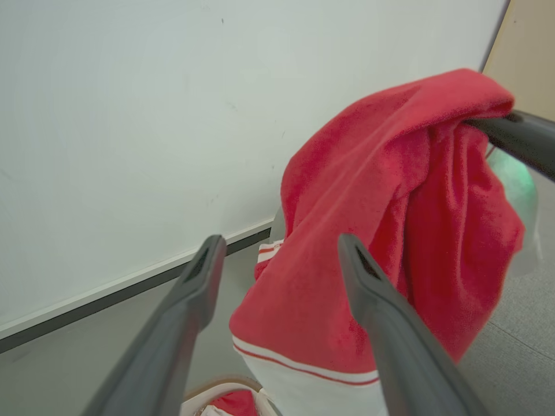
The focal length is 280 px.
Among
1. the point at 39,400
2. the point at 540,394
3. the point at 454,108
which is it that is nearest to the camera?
the point at 454,108

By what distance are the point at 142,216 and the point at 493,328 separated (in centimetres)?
66.8

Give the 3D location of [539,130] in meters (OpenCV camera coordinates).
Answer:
(0.108, -0.032, 0.114)

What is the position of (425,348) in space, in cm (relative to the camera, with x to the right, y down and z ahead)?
(3.3, 3.1, 6.1)

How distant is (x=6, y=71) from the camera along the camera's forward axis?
397 mm

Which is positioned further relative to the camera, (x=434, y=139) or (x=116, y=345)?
(x=116, y=345)

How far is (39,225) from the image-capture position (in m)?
0.51

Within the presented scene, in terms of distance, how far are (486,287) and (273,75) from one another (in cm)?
68.2

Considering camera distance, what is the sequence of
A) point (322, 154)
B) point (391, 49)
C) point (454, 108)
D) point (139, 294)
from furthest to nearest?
point (391, 49) → point (139, 294) → point (322, 154) → point (454, 108)

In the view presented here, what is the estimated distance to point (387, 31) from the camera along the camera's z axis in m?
0.87

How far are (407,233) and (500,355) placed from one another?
1.117 feet

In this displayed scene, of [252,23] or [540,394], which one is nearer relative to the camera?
[540,394]

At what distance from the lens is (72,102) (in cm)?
46.7

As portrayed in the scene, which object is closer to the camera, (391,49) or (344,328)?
(344,328)

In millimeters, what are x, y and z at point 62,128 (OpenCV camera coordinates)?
(-368, -136, 472)

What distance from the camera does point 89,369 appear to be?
55.2 cm

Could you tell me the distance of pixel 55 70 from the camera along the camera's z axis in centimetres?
43.4

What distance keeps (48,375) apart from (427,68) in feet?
4.90

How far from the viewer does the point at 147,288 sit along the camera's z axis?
2.385 ft

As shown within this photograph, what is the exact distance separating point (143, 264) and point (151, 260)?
2.1cm

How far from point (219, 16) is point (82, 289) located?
2.152ft

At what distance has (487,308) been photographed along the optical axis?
124mm

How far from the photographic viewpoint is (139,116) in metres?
0.54
